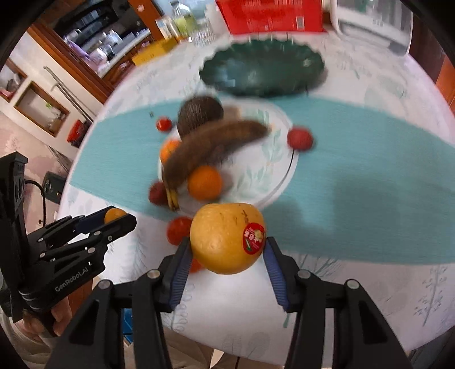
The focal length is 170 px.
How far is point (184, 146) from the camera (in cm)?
18.0
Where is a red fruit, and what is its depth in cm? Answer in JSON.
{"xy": [299, 138], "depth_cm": 17.2}
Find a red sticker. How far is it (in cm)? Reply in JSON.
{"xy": [253, 232], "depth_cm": 10.3}
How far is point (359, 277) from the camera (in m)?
0.13
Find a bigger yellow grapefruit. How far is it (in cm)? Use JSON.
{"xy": [226, 233], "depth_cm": 10.0}
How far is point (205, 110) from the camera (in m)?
0.20
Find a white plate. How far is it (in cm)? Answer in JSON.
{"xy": [258, 172], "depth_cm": 20.2}
